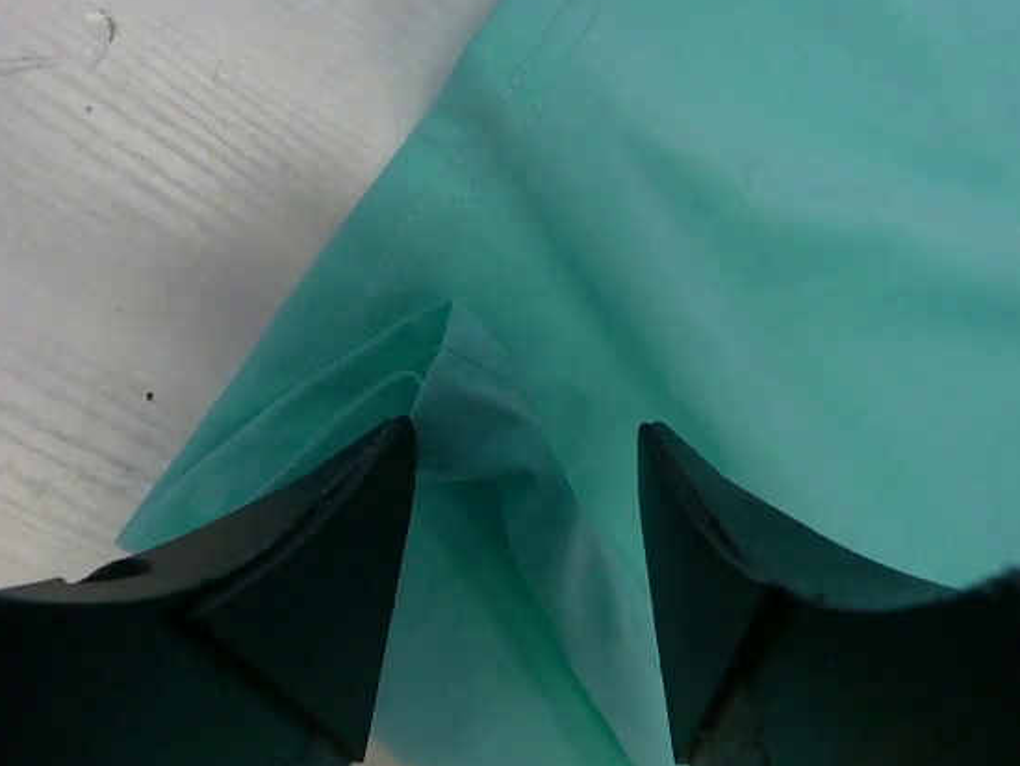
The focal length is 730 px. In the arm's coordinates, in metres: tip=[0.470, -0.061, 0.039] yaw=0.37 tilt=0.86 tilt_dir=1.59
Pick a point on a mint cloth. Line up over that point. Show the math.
Mint cloth: at (776, 178)
Spot straight below the gripper: (509, 422)
Offset right in the image ≈ 0.071 m
Offset up in the image ≈ 0.057 m
Image right, in the arm's axes = (cos(yaw), sin(yaw)) = (cos(0.37), sin(0.37)) = (0.932, 0.362)
Image up, in the arm's axes = (-sin(yaw), cos(yaw)) = (-0.362, 0.932)
Move = offset right × image right + offset up × image up = 0.071 × (0.932, 0.362) + 0.057 × (-0.362, 0.932) = (0.046, 0.079) m
Goal = tip + move = (0.470, -0.061) + (0.046, 0.079) = (0.516, 0.018) m
Length of the move = √(0.046² + 0.079²) = 0.091 m
Lined up to begin with (within 0.02 m)? 0.091 ≥ 0.02, so no
